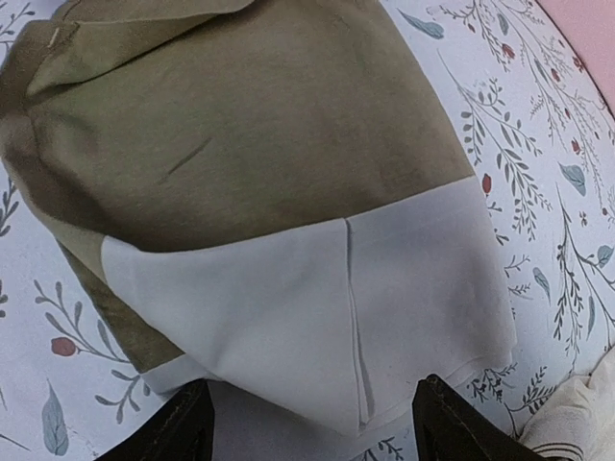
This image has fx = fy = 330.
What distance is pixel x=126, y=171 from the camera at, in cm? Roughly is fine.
10 centimeters
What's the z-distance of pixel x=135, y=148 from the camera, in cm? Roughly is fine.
10 centimeters
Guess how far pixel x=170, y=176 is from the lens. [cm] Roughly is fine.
10 centimeters
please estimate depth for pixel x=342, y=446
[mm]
104 millimeters
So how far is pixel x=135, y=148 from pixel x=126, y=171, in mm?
8 millimeters
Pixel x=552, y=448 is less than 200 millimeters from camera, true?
Yep
